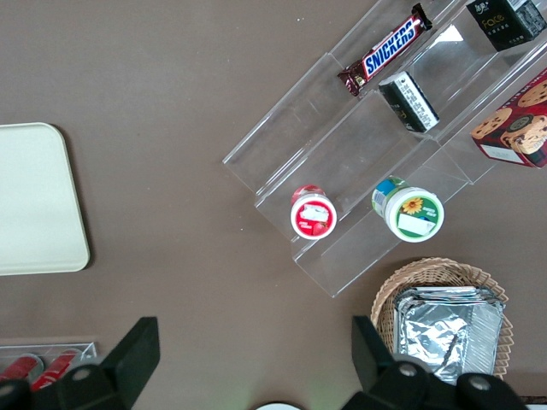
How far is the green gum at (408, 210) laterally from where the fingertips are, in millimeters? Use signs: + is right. 139
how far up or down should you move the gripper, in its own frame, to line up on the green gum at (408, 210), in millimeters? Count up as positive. 26
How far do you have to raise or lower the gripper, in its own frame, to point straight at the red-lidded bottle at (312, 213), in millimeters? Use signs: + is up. 14
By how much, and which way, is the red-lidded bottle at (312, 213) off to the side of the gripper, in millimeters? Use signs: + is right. 50
